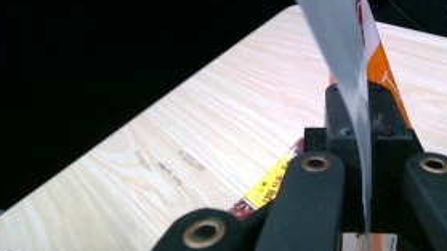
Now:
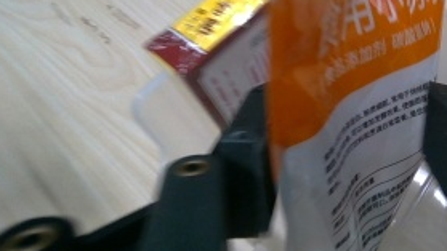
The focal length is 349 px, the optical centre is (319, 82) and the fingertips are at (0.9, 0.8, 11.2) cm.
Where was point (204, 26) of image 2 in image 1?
[266, 196]
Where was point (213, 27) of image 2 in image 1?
[272, 197]
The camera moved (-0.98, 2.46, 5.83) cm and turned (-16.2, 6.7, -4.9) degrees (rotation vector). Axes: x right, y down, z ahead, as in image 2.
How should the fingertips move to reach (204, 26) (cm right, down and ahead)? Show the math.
Match in image 1: (266, 196)
Lens distortion: small
With the camera's turn undone = (266, 196) rotated by (16.2, -6.7, 4.9) degrees = (221, 89)
Parallax in y = 89 - 26 = 63 px
Pixels from centre = 89 - 82 = 7 px
Depth = (focal length * move down - pixels from centre * move ahead) / parallax = (349 * 2.46 - 7 * 5.83) / 63 = (858.54 - 40.81) / 63 = 817.73 / 63 = 13.0 cm
Right of the camera = (x - centre x) * depth / focal length = (204 - 319) * 13.0 / 349 = -4.3 cm
Down from the camera = (y - centre y) * depth / focal length = (26 - 82) * 13.0 / 349 = -2.1 cm
From the fingertips = (right, down, depth) - fingertips = (-4.3, -2.1, 13.0) - (0.9, 0.8, 11.2) = (-5.2, -2.9, 1.8) cm
Between the fingers? no
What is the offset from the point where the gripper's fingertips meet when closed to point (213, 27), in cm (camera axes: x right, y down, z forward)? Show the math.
Match in image 1: (272, 197)
Lens distortion: small
With the camera's turn undone = (272, 197) rotated by (16.2, -6.7, 4.9) degrees = (227, 90)
Parallax in y = 90 - 27 = 63 px
Pixels from centre = 90 - 82 = 8 px
Depth = (focal length * move down - pixels from centre * move ahead) / parallax = (349 * 2.46 - 8 * 5.83) / 63 = (858.54 - 46.64) / 63 = 811.9 / 63 = 12.9 cm
Right of the camera = (x - centre x) * depth / focal length = (213 - 319) * 12.9 / 349 = -3.9 cm
Down from the camera = (y - centre y) * depth / focal length = (27 - 82) * 12.9 / 349 = -2.0 cm
From the fingertips = (right, down, depth) - fingertips = (-3.9, -2.0, 12.9) - (0.9, 0.8, 11.2) = (-4.8, -2.8, 1.7) cm
Between the fingers? no
